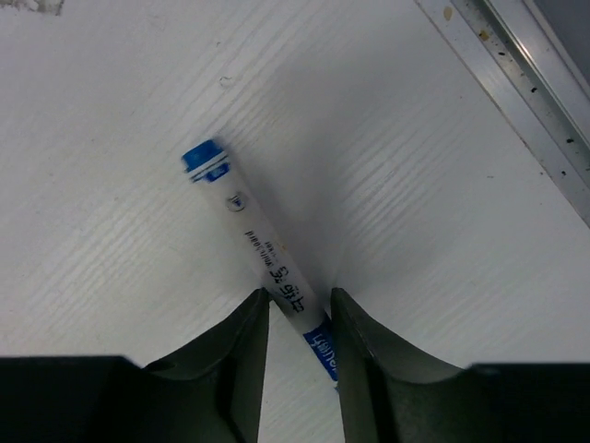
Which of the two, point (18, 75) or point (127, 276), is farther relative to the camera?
point (127, 276)

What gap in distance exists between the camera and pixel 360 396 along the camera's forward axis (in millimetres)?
70

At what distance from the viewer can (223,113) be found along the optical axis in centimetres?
12.7

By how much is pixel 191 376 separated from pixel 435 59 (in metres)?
0.122

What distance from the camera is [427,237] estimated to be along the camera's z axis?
0.145 m

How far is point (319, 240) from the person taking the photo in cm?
14.3

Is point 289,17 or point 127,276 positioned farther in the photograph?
point 127,276

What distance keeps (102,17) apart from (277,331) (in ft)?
0.431

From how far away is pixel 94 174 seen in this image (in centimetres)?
13.2

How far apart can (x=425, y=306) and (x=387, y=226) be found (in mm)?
41

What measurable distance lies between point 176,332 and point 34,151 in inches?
3.47

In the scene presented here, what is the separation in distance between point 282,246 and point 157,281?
0.055m

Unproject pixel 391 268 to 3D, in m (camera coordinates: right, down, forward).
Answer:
(0.036, 0.017, 0.149)

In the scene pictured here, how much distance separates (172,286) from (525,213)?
0.476 feet

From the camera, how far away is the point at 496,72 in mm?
127

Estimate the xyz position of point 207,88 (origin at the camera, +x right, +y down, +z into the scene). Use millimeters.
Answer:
(-32, -48, 124)

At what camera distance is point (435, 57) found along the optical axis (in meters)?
0.123

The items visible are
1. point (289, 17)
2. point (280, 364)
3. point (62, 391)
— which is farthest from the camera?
point (280, 364)

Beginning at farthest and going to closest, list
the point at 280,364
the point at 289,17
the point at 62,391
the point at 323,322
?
the point at 280,364 > the point at 323,322 > the point at 289,17 > the point at 62,391

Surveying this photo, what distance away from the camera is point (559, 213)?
143mm

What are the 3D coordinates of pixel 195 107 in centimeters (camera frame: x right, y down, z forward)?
(-3.7, -4.2, 12.6)

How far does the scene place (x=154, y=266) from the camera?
0.145 m

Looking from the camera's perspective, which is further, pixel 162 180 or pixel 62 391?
pixel 162 180
